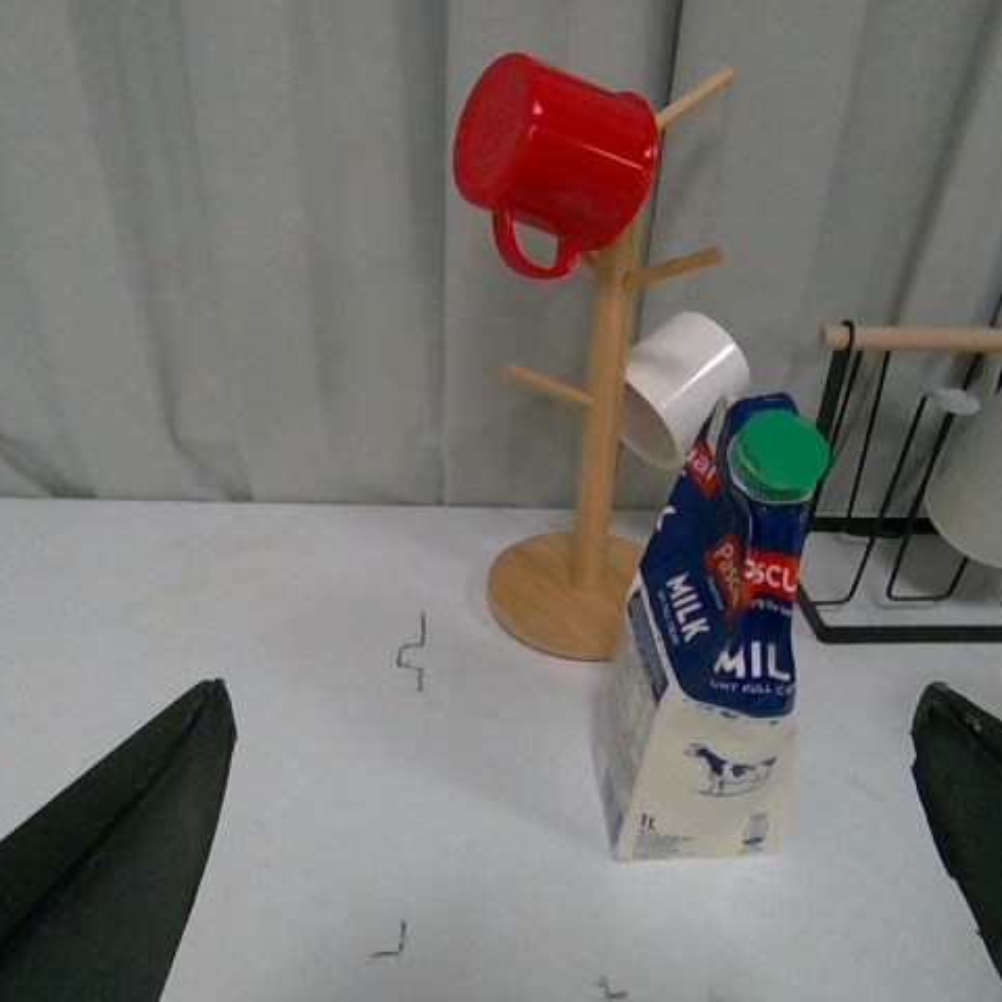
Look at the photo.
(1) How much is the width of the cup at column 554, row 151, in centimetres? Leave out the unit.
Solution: 9.0
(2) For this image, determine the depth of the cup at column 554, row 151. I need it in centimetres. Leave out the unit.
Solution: 35.0
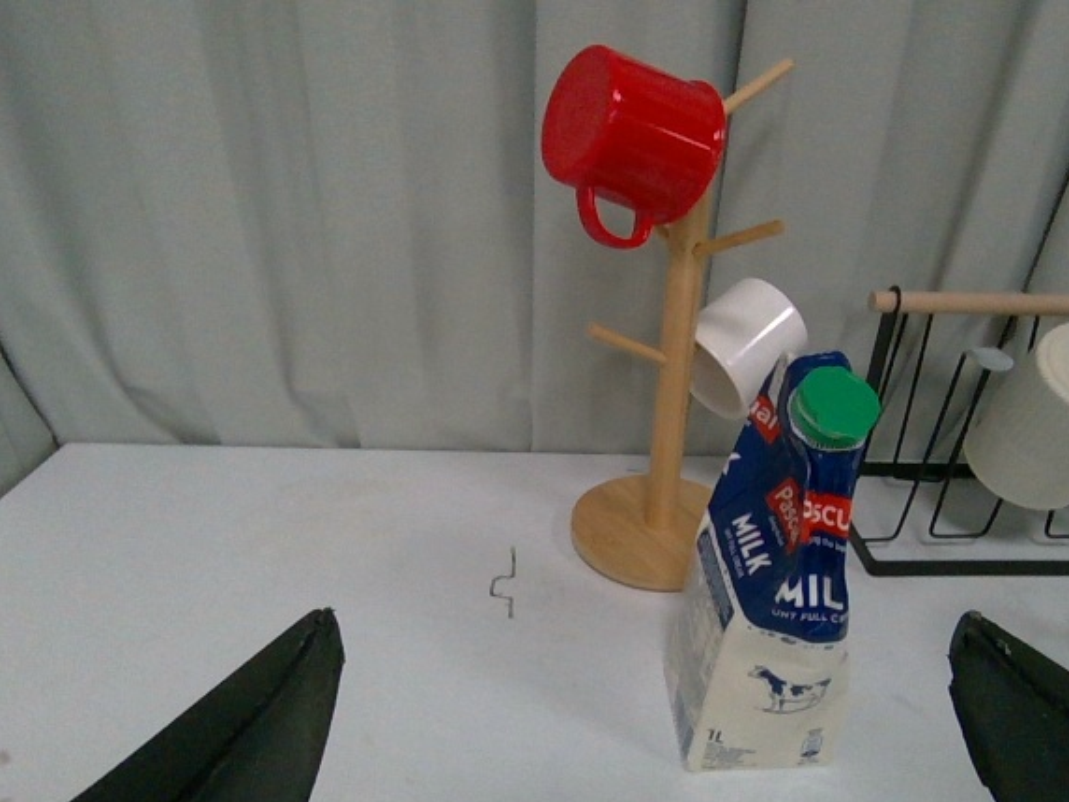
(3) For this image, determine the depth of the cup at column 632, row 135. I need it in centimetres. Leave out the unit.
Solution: 34.9
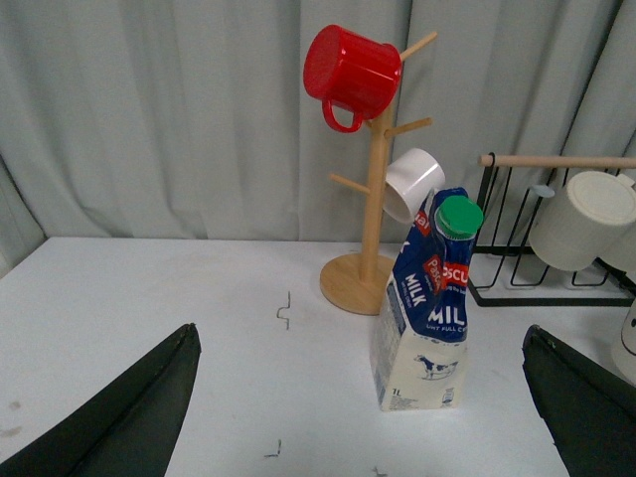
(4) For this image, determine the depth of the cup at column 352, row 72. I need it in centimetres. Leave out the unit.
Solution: 34.9
